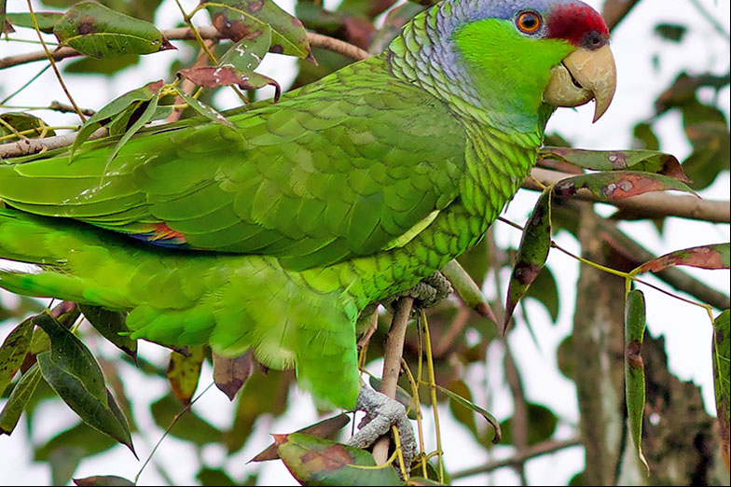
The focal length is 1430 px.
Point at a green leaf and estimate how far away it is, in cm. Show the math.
Pixel: (635, 366)
Edges: (635, 289), (648, 470)
Apparent size = sqrt((648 - 635)^2 + (470 - 289)^2) = 181 px
Real size: about 7.0 cm
Distance = focal length * real size / apparent size = 1430 * 7.0 / 181 = 55.3 cm
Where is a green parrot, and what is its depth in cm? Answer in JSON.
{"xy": [296, 191], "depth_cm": 60.9}
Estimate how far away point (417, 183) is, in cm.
61.3
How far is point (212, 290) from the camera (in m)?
0.609
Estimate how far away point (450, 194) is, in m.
0.618
